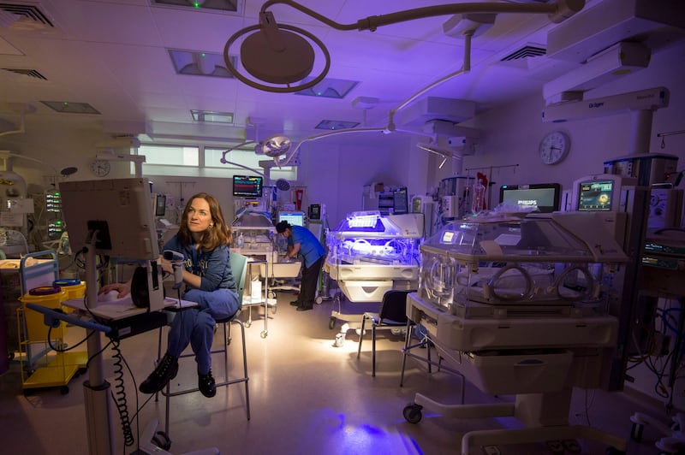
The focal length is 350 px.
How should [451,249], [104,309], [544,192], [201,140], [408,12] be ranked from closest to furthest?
[408,12], [104,309], [451,249], [544,192], [201,140]

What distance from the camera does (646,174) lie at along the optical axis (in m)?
2.36

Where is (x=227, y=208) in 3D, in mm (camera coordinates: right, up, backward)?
(-2436, 408, -7438)

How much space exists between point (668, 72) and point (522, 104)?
5.48 ft

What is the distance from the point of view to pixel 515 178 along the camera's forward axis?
15.0 ft

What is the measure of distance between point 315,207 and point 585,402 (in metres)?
4.68

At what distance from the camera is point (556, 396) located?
83.1 inches

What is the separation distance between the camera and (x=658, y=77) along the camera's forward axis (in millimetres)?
2947

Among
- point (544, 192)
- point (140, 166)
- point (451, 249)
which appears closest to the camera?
point (451, 249)

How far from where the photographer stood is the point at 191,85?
4.29 metres

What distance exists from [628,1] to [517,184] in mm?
2714

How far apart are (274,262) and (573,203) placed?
332 centimetres

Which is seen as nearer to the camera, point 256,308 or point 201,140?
point 256,308

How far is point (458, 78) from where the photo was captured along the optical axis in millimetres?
3791

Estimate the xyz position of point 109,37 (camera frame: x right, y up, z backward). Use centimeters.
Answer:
(-201, 164, -303)

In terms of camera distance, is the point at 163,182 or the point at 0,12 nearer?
the point at 0,12

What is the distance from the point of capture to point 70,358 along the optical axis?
3018mm

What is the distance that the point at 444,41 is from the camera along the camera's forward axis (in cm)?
300

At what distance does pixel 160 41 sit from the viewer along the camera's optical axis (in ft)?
10.3

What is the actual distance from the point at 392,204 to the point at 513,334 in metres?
5.11

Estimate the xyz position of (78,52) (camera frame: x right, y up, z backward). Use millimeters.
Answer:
(-2524, 1673, -3359)

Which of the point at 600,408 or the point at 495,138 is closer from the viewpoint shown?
the point at 600,408

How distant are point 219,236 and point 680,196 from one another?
311 centimetres
